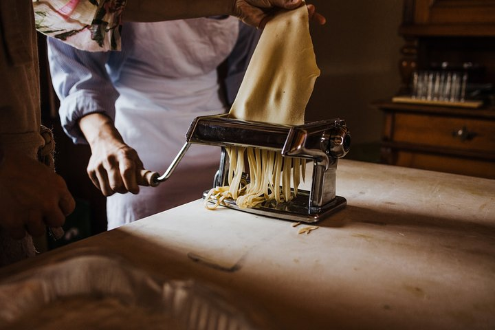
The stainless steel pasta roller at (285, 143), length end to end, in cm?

21.0

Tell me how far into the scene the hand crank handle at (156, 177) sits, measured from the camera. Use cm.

108.9

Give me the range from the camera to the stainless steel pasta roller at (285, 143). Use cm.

101.2

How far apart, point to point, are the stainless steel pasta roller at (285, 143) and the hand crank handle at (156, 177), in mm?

199

